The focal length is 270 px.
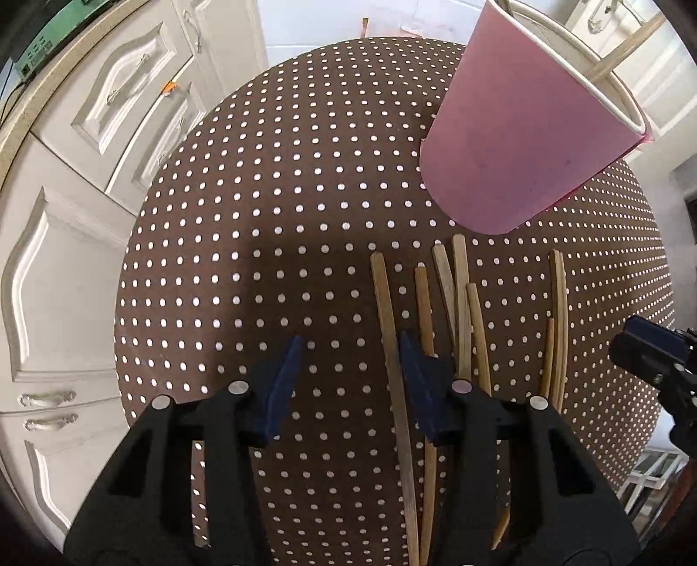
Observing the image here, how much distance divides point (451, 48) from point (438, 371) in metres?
0.293

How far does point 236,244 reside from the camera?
0.130 m

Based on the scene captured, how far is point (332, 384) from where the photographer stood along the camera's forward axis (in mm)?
117

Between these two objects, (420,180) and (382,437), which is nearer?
(382,437)

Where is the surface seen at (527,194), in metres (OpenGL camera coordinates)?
(0.077, 0.033, -0.095)

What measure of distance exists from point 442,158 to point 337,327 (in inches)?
3.80

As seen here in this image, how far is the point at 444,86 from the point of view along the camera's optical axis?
0.170 metres

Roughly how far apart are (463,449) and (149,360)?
0.505 feet

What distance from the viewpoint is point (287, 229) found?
0.133 meters

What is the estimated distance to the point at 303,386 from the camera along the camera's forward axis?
0.116 m

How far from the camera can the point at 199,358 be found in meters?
0.116

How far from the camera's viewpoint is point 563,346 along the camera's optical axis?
0.400ft

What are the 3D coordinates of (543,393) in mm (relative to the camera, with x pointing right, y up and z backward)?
(115, -74, -116)

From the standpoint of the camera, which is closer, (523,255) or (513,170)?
(513,170)

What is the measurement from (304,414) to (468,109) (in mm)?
151

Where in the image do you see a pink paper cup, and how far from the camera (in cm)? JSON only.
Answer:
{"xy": [523, 131], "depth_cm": 6.9}

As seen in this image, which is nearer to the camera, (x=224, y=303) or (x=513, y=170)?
(x=513, y=170)

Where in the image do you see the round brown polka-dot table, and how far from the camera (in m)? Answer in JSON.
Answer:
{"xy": [283, 218], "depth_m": 0.135}

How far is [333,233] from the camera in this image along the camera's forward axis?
0.440ft
